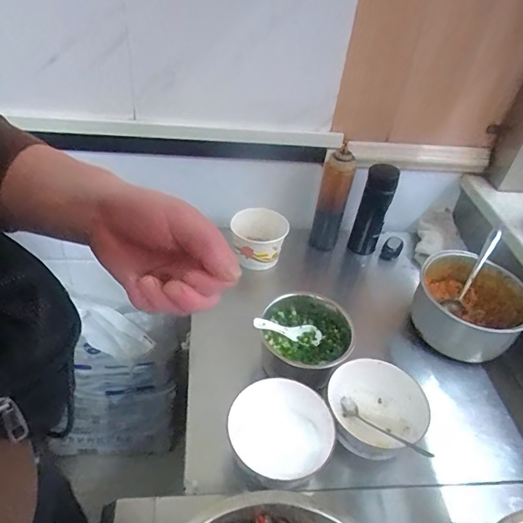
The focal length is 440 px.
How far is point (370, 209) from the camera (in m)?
0.934
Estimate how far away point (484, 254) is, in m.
0.863
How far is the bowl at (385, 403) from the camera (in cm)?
67.7
